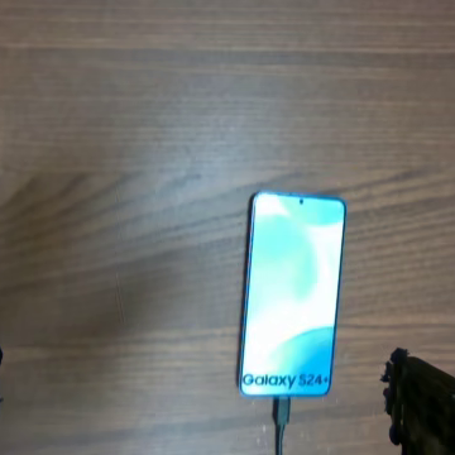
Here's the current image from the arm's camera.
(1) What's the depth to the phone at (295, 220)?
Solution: 0.313 metres or so.
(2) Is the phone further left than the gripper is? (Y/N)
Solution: N
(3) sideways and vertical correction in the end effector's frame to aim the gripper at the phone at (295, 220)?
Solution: It's 0.075 metres right and 0.060 metres down in the gripper's frame.
